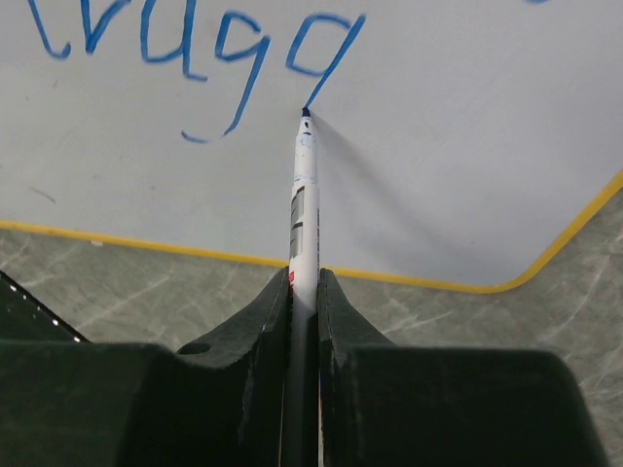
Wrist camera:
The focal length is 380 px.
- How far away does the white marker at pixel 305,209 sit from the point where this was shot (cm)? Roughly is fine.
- around 13 centimeters
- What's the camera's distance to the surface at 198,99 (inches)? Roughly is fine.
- around 6 inches
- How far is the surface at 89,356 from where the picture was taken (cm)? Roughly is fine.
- around 3 centimeters
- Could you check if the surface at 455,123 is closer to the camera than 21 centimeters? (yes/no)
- yes
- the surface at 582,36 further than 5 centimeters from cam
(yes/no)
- yes
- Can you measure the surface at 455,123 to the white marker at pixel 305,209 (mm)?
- around 70 millimeters
